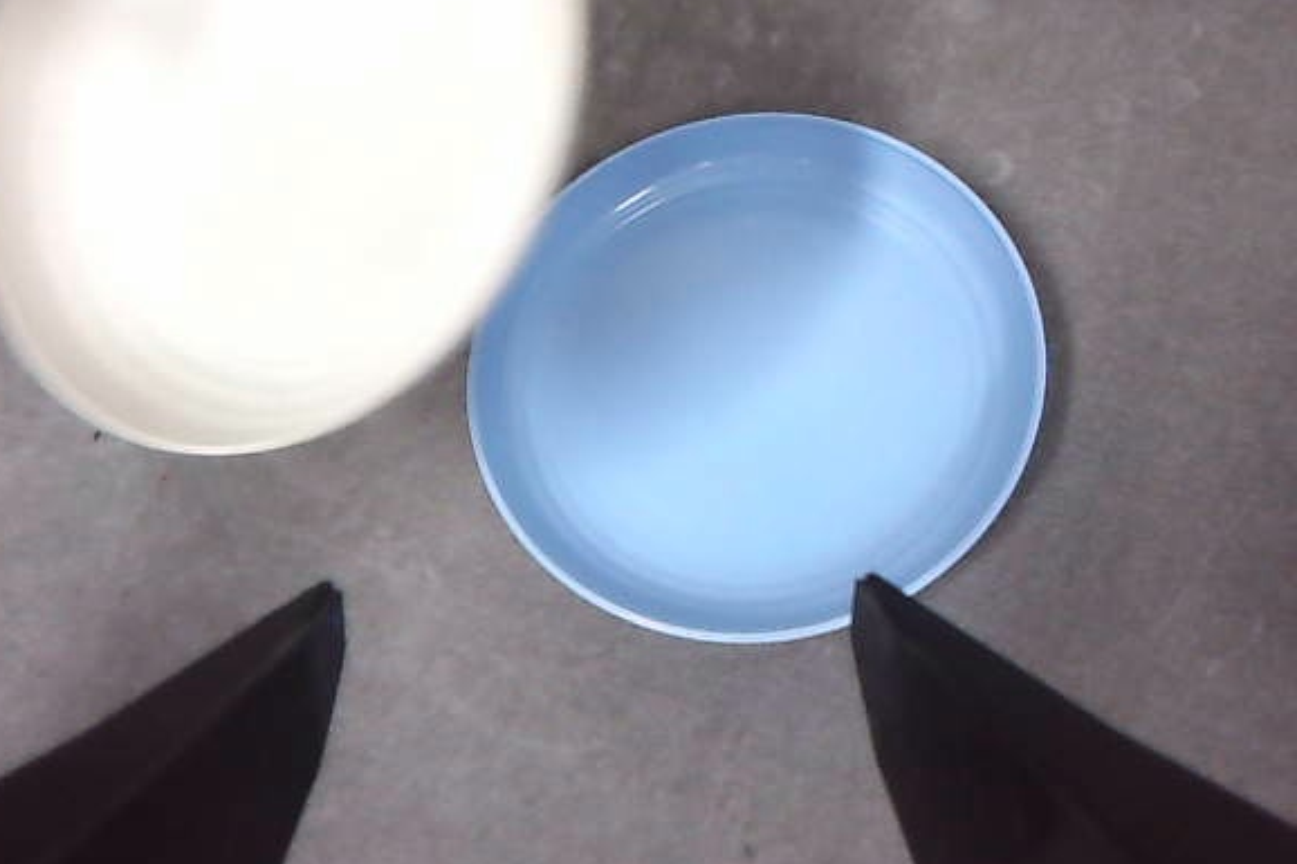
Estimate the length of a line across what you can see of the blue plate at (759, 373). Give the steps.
Real span ≈ 19.7 cm
Edge pixels: (620, 616), (907, 147)
Span in pixels = √((907 − 620)² + (616 − 147)²) = 550 px
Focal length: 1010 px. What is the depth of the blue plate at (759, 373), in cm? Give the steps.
Depth = focal length × real span ÷ span in pixels = 1010 × 19.7 ÷ 550 = 36.2 cm
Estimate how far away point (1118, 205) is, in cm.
36.7
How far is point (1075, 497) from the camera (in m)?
0.332
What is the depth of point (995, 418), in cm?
33.6
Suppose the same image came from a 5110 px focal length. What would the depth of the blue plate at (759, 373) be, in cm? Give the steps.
Depth = focal length × real span ÷ span in pixels = 5110 × 19.7 ÷ 550 = 183.0 cm
